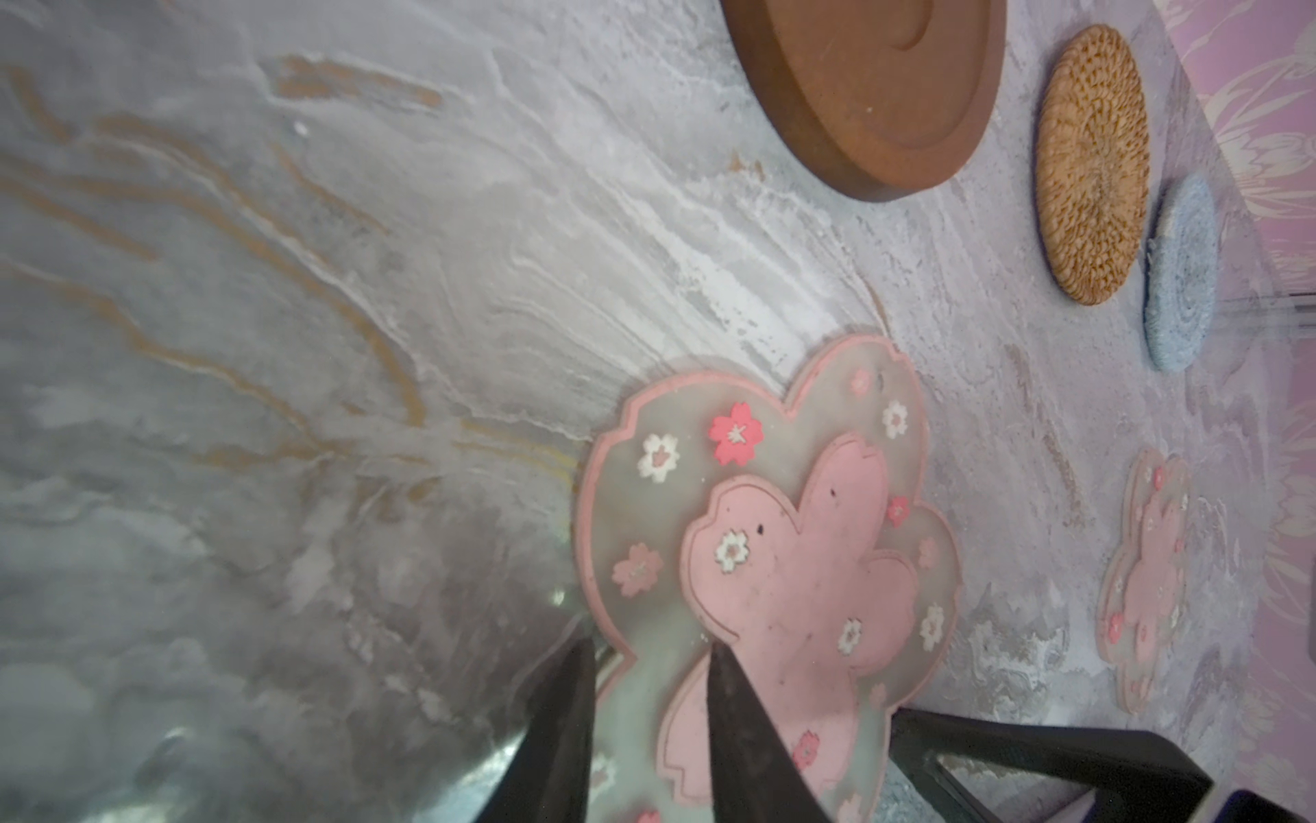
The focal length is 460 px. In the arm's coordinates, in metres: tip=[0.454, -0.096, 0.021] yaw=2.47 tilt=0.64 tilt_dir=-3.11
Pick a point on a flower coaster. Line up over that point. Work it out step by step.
Flower coaster: pixel (1140, 615)
Spot straight below the gripper: (628, 647)
Offset right in the picture ≈ 0.353 m
Offset up in the picture ≈ -0.084 m (as if seen from straight overhead; perspective puts the point's pixel above the landing spot)
Picture right, in the arm's axes = (cos(yaw), sin(yaw)) = (cos(2.47), sin(2.47)) = (-0.783, 0.622)
Picture up, in the arm's axes = (-sin(yaw), cos(yaw)) = (-0.622, -0.783)
Move = offset right × picture right + offset up × picture up = 0.353 × (-0.783, 0.622) + (-0.084) × (-0.622, -0.783) = (-0.224, 0.285) m
Target = tip + move = (0.454, -0.096) + (-0.224, 0.285) = (0.230, 0.189) m
Length of the move = √((-0.224)² + 0.285²) = 0.362 m
Lined up to begin with (within 0.02 m)? 0.362 ≥ 0.02, so no
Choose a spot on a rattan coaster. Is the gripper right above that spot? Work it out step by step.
Rattan coaster: pixel (1094, 110)
Spot straight below the gripper: (628, 647)
Offset right in the picture ≈ 0.217 m
Offset up in the picture ≈ 0.159 m
Picture right, in the arm's axes = (cos(yaw), sin(yaw)) = (cos(2.47), sin(2.47)) = (-0.783, 0.622)
Picture up, in the arm's axes = (-sin(yaw), cos(yaw)) = (-0.622, -0.783)
Move = offset right × picture right + offset up × picture up = 0.217 × (-0.783, 0.622) + 0.159 × (-0.622, -0.783) = (-0.269, 0.010) m
Target = tip + move = (0.454, -0.096) + (-0.269, 0.010) = (0.185, -0.086) m
Length of the move = √((-0.269)² + 0.010²) = 0.269 m
Lined up (within 0.02 m)? 0.269 ≥ 0.02, so no
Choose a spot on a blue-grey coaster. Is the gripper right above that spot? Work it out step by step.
Blue-grey coaster: pixel (1186, 244)
Spot straight below the gripper: (628, 647)
Offset right in the picture ≈ 0.353 m
Offset up in the picture ≈ 0.123 m
Picture right, in the arm's axes = (cos(yaw), sin(yaw)) = (cos(2.47), sin(2.47)) = (-0.783, 0.622)
Picture up, in the arm's axes = (-sin(yaw), cos(yaw)) = (-0.622, -0.783)
Move = offset right × picture right + offset up × picture up = 0.353 × (-0.783, 0.622) + 0.123 × (-0.622, -0.783) = (-0.353, 0.123) m
Target = tip + move = (0.454, -0.096) + (-0.353, 0.123) = (0.101, 0.027) m
Length of the move = √((-0.353)² + 0.123²) = 0.374 m
Lined up (within 0.02 m)? 0.374 ≥ 0.02, so no
